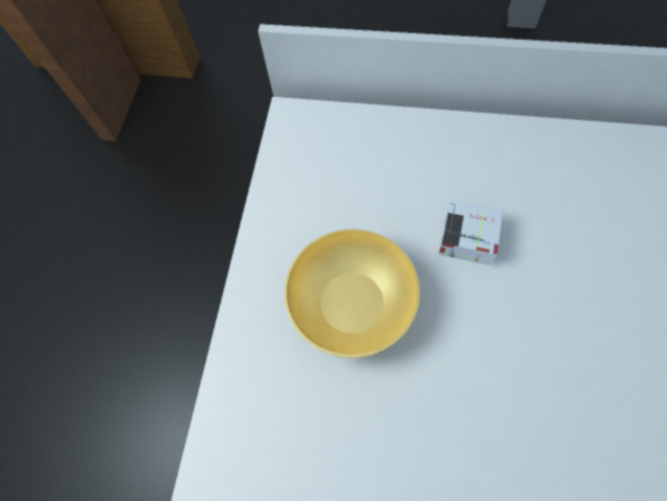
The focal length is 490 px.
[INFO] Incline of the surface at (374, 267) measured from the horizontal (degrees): 38
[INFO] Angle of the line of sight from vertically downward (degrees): 25
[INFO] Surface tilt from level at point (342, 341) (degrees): 40
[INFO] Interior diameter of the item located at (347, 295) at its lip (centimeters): 22.7
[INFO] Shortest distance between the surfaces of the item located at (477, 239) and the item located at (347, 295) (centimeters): 7.7
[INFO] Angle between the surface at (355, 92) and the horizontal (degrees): 90
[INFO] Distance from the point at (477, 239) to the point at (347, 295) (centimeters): 26.2
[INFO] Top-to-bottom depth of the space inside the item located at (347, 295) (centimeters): 7.0
